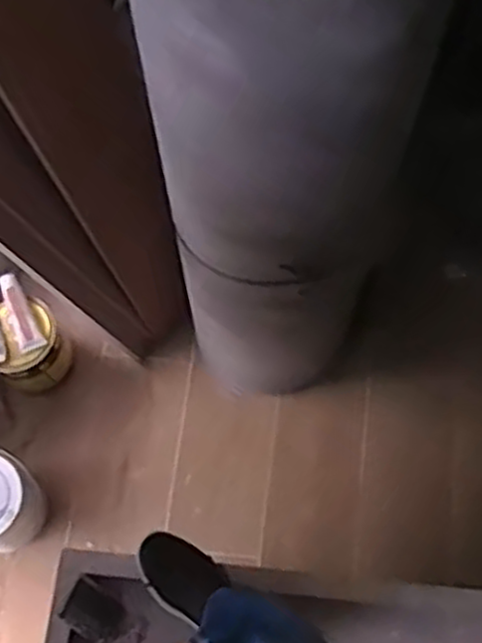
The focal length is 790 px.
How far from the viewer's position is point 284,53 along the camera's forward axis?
2.361ft

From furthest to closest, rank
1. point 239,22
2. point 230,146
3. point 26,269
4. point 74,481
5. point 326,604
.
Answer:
point 26,269
point 74,481
point 326,604
point 230,146
point 239,22

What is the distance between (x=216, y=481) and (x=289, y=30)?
1.21 metres

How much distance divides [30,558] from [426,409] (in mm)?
937

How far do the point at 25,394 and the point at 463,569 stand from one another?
107.0 cm

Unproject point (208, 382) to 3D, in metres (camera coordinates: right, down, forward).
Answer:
(-0.072, 0.138, 1.789)

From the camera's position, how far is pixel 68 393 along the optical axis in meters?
1.78

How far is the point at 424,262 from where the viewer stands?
1753mm

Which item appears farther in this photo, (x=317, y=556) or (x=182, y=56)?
(x=317, y=556)

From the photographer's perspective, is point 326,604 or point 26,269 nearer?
point 326,604

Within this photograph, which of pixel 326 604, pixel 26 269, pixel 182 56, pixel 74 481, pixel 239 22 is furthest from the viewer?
pixel 26 269

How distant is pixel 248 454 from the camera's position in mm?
1756

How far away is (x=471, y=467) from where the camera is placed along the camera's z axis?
1.81 meters

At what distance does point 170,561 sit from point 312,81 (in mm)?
814

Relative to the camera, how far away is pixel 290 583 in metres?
1.24

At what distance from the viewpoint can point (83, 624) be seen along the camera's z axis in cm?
125.8

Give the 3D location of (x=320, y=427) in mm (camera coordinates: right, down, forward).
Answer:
(181, 241, 1788)

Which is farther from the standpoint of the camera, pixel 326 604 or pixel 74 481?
pixel 74 481

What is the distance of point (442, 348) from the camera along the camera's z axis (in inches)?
70.79

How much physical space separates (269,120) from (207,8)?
20.3cm

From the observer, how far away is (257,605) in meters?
1.04

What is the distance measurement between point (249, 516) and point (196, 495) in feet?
0.42

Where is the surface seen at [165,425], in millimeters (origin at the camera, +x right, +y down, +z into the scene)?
(-164, 228, 1746)
